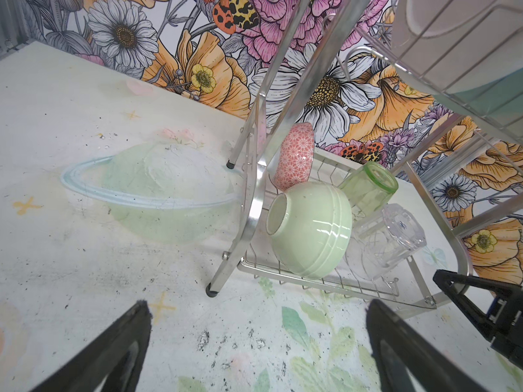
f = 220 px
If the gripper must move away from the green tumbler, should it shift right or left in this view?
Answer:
left
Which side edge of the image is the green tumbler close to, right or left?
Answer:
right
